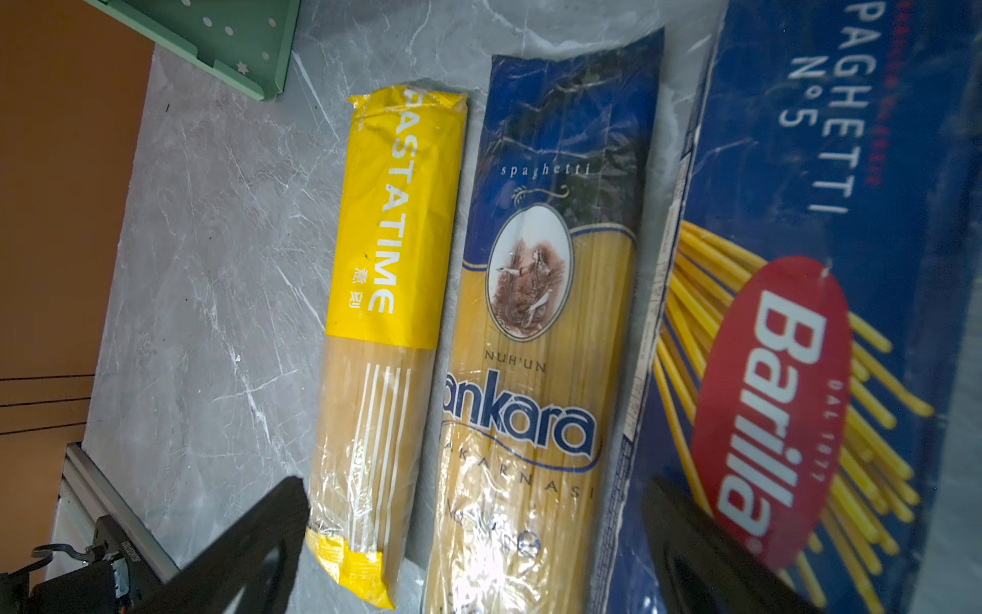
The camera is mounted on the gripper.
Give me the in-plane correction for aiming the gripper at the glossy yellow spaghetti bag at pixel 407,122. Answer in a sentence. The planar move that aligns the end effector with the glossy yellow spaghetti bag at pixel 407,122 is 0.04 meters to the left and 0.08 meters up.
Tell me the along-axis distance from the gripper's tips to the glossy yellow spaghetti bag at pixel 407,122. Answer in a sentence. Along the gripper's pointing direction, the glossy yellow spaghetti bag at pixel 407,122 lies ahead of the fingertips by 0.16 meters.
